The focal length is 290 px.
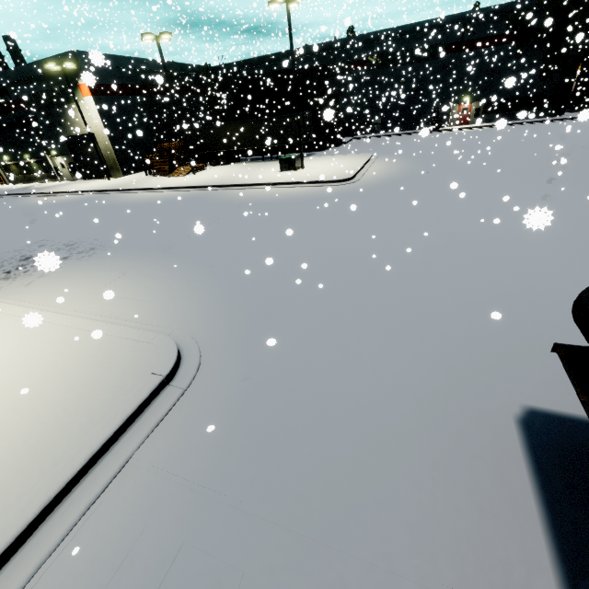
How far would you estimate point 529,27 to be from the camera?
3083 cm

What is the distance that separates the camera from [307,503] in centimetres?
370

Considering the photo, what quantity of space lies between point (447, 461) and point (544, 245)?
26.5 ft

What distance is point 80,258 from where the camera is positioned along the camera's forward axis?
12.4 m

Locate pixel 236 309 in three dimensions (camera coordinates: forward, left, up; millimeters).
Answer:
(7676, 1523, -396)

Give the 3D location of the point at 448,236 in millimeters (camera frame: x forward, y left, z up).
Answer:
(10070, -5271, 1998)

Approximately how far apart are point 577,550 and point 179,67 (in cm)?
5067

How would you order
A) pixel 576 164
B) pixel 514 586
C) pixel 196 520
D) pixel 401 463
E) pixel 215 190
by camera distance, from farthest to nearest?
pixel 215 190 > pixel 576 164 > pixel 401 463 > pixel 196 520 > pixel 514 586

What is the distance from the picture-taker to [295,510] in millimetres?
3656

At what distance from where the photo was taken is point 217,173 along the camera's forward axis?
26.5 m

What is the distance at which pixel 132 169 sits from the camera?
33.7 metres

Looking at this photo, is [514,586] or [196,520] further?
[196,520]

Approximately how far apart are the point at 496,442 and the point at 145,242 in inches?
544

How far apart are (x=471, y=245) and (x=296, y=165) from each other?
17032 millimetres

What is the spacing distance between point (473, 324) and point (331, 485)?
174 inches

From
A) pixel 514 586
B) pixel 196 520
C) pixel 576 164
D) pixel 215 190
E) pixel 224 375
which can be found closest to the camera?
pixel 514 586

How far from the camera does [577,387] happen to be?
304 centimetres

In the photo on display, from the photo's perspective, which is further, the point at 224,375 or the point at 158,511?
the point at 224,375

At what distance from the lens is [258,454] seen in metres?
4.30

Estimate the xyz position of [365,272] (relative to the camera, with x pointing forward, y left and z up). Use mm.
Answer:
(8547, -2070, 628)

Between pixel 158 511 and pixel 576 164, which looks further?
pixel 576 164

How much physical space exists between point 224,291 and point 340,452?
5660 millimetres

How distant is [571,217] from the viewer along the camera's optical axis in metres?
10.2
